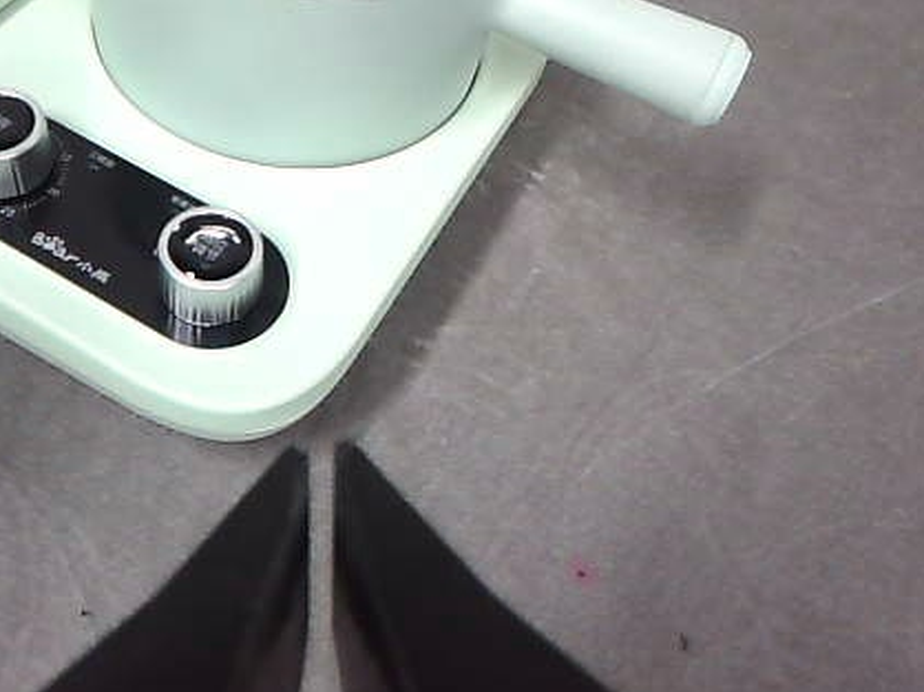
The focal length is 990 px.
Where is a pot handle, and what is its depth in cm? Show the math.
Pixel: (684, 65)
Opposite edges: (602, 80), (639, 0)
Apparent span = √((639 − 602)² + (80 − 0)²) = 88 px
Real span ≈ 2.8 cm
Depth = focal length × real span ÷ apparent span = 990 × 2.8 ÷ 88 = 31.5 cm
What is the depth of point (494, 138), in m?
0.382
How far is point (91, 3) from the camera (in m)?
0.361
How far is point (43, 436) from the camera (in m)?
0.341
